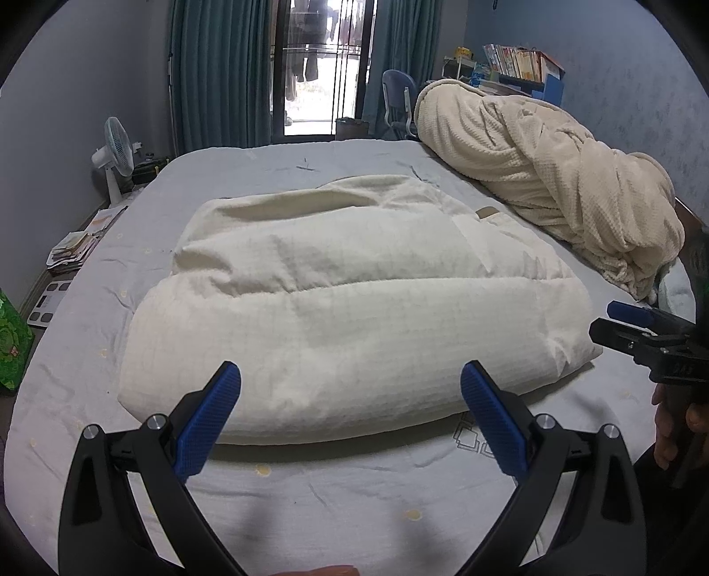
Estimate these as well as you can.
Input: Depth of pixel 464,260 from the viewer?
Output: About 19.3 cm
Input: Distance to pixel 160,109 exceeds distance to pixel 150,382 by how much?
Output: About 141.8 cm
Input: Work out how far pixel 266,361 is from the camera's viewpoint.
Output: About 14.8 cm
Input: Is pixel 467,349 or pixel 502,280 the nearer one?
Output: Pixel 467,349
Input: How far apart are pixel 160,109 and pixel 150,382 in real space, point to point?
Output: About 270.4 cm
